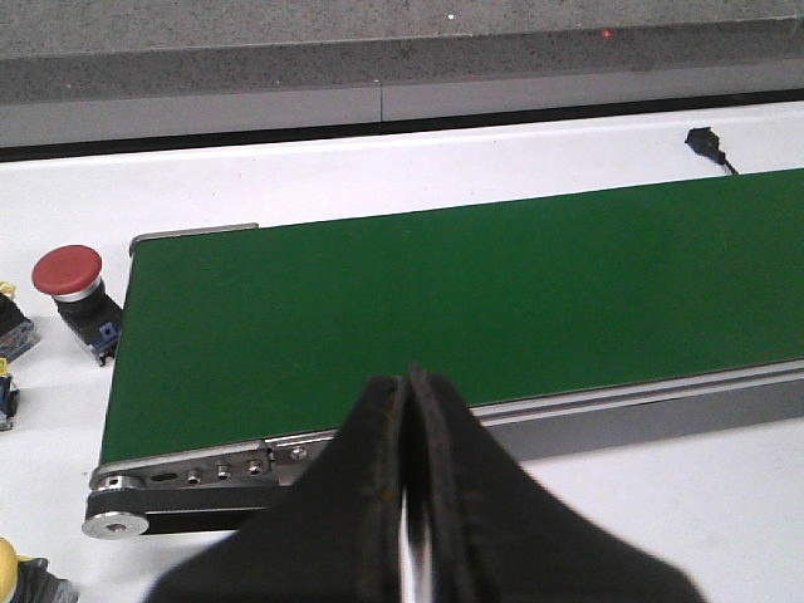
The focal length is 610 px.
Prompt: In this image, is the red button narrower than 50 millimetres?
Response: yes

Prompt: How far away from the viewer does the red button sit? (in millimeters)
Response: about 362 millimetres

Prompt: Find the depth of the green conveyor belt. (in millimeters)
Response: about 343 millimetres

